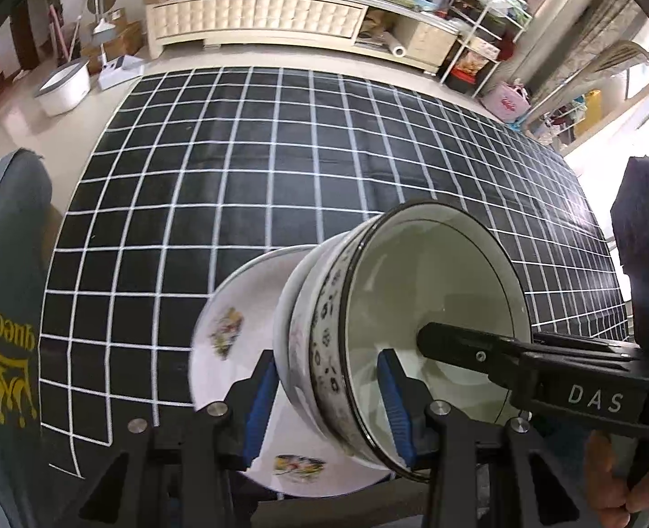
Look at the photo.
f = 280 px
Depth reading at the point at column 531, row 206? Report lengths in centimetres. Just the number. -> 39.9
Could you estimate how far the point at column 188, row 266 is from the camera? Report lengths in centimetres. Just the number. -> 23.0
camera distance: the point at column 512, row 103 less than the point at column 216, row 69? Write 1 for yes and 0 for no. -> 0
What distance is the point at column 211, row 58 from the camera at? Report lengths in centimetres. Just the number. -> 105.7
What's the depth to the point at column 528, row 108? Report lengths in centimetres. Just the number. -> 130.9
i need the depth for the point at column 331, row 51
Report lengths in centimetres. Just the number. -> 127.3
